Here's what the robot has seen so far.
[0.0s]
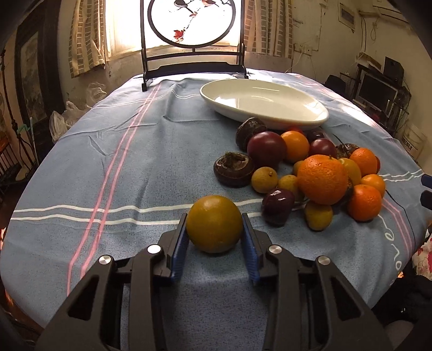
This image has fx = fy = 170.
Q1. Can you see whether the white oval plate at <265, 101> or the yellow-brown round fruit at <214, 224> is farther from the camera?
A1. The white oval plate.

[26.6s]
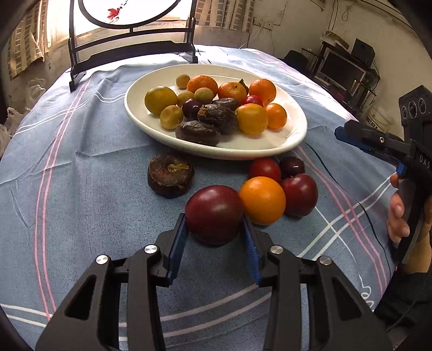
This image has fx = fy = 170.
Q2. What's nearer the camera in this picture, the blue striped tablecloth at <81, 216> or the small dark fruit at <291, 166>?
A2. The blue striped tablecloth.

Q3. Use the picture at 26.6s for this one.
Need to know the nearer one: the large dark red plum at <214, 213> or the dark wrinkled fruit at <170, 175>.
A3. The large dark red plum.

